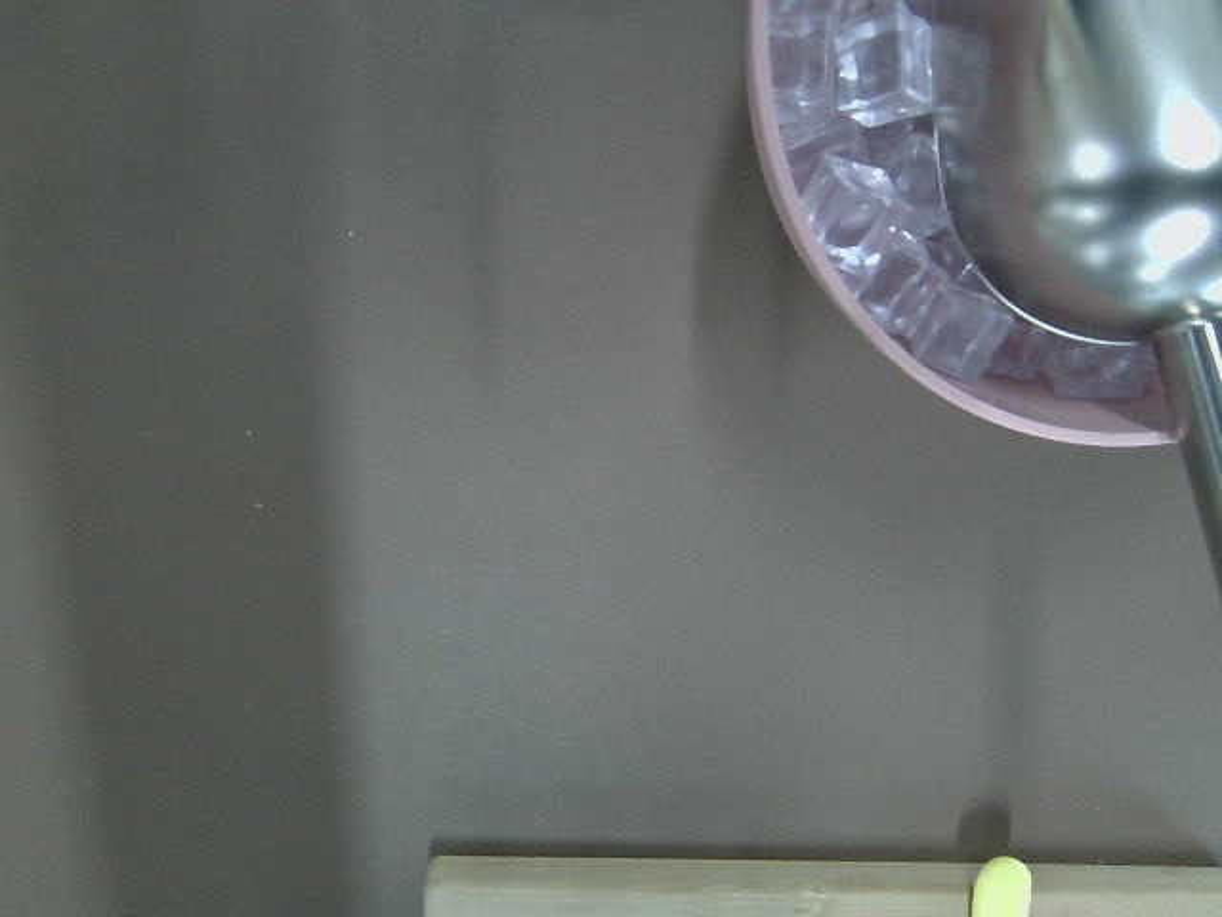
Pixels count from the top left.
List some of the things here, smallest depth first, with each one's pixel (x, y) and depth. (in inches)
clear plastic ice cube: [804, 60]; 9.3 in
pink bowl: [1028, 407]; 9.3 in
clear plastic ice cube: [802, 113]; 9.3 in
clear plastic ice cube: [852, 209]; 9.4 in
clear plastic ice cube: [881, 48]; 9.4 in
clear plastic ice cube: [911, 165]; 9.5 in
clear plastic ice cube: [904, 281]; 9.5 in
clear plastic ice cube: [959, 333]; 9.6 in
clear plastic ice cube: [1074, 369]; 9.9 in
clear plastic ice cube: [1020, 356]; 10.0 in

